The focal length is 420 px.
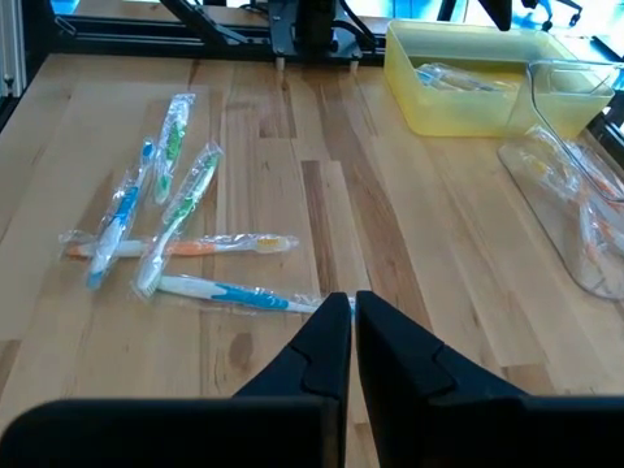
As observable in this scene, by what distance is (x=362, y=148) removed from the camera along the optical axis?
481 millimetres

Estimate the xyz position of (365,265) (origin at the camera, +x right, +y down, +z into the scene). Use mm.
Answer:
(47, 28, 369)

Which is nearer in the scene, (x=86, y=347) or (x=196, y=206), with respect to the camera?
(x=86, y=347)

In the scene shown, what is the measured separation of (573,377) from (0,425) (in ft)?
1.294

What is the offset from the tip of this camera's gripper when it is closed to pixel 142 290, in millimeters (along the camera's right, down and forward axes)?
(-138, 23, 204)

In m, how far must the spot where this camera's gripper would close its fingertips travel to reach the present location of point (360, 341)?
0.018

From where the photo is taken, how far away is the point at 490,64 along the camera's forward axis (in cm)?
63.6

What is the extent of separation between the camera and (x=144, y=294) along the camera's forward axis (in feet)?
1.043

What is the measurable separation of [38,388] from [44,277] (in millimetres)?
91

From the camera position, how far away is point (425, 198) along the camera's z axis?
1.433 ft

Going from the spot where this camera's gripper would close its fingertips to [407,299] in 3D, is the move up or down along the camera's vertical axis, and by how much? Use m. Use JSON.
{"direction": "down", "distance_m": 0.036}

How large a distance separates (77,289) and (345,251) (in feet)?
0.718

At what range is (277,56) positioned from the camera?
1.878ft

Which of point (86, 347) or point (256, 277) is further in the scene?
point (256, 277)

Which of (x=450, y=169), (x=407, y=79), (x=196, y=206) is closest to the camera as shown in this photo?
(x=196, y=206)

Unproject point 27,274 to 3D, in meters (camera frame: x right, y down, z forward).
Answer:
(-0.221, 0.032, 0.328)

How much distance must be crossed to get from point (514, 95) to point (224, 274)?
1.253ft

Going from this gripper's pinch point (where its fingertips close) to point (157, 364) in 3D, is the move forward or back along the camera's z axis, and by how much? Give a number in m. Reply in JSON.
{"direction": "forward", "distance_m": 0.182}

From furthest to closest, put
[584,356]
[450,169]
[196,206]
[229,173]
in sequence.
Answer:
[450,169] > [229,173] > [196,206] > [584,356]

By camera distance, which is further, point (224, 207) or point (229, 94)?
point (229, 94)

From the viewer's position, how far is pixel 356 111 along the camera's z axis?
1.743 feet

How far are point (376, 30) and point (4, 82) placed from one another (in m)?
0.508

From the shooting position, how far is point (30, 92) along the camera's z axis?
485 millimetres

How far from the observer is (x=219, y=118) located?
0.490 meters

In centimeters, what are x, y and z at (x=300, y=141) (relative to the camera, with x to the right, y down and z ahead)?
(-1.2, -10.5, 47.9)

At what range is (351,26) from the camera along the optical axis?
59.8 centimetres

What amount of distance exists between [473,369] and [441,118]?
0.476 meters
